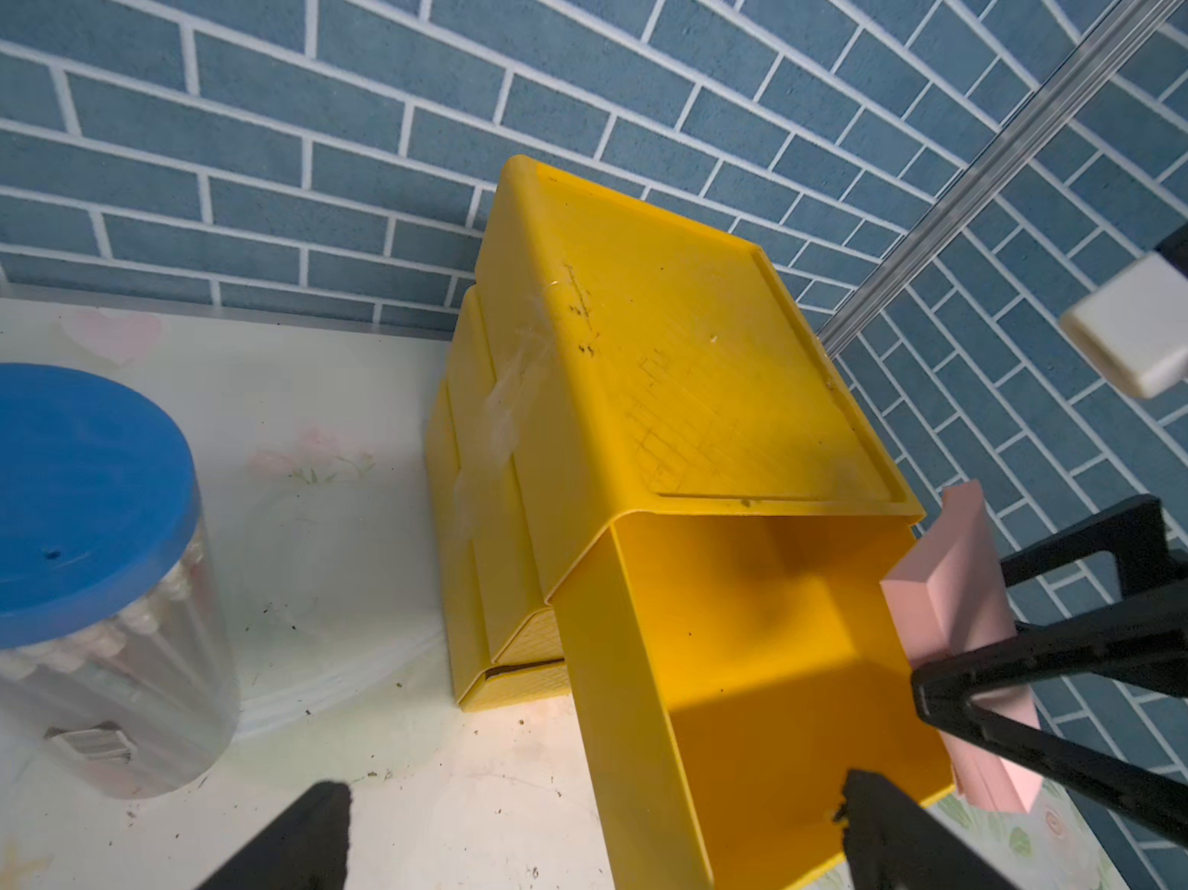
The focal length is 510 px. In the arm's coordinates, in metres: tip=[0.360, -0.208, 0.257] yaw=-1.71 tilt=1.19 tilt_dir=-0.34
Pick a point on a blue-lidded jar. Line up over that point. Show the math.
Blue-lidded jar: pixel (29, 510)
Spot straight below the gripper: (382, 880)
Error right in the picture ≈ -0.121 m
Error up in the picture ≈ 0.051 m
Picture right, in the arm's axes = (cos(yaw), sin(yaw)) = (cos(-1.71), sin(-1.71)) = (-0.139, -0.990)
Picture up, in the arm's axes = (-sin(yaw), cos(yaw)) = (0.990, -0.139)
Move = error right * picture right + error up * picture up = -0.121 * (-0.139, -0.990) + 0.051 * (0.990, -0.139) = (0.067, 0.113) m
New position = tip + move = (0.360, -0.208) + (0.067, 0.113) = (0.427, -0.095) m
Length of the move = sqrt(0.067^2 + 0.113^2) = 0.131 m
Lined up before moving (within 0.02 m)? 0.131 >= 0.02, so no
